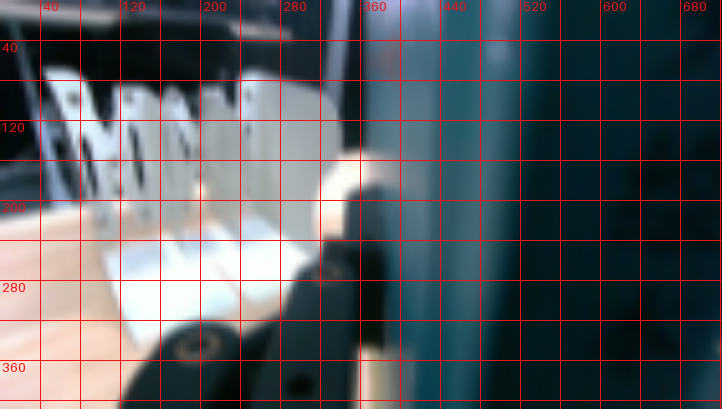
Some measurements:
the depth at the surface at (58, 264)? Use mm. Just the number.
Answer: 337
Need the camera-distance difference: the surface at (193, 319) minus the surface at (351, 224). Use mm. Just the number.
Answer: 200
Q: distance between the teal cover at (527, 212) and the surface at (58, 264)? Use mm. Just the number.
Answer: 423
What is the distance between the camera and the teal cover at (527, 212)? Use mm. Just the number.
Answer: 40
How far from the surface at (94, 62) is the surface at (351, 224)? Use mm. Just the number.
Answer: 1936
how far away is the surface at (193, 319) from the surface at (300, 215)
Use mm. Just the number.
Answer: 142
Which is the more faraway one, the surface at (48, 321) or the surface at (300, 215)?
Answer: surface at (300, 215)
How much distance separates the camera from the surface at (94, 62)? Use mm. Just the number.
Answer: 1553
